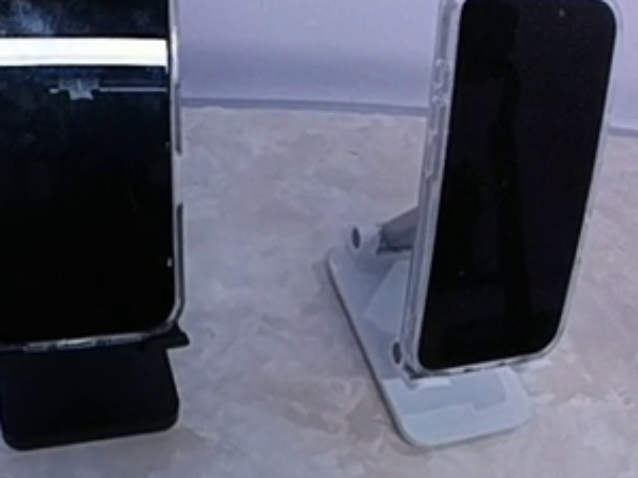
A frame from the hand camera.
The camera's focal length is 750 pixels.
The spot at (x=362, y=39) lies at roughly forty-seven centimetres from the camera.
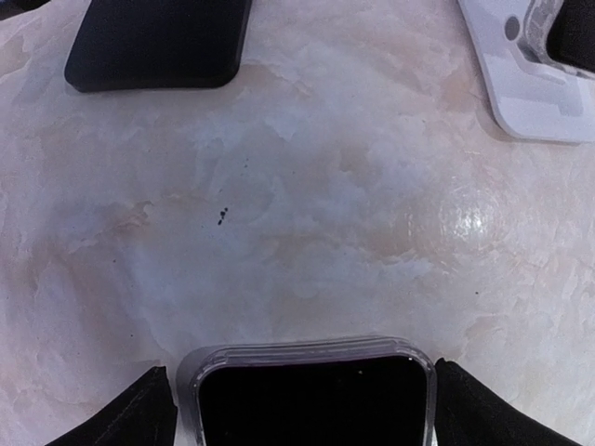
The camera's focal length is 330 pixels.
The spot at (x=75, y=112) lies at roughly ten centimetres from the camera.
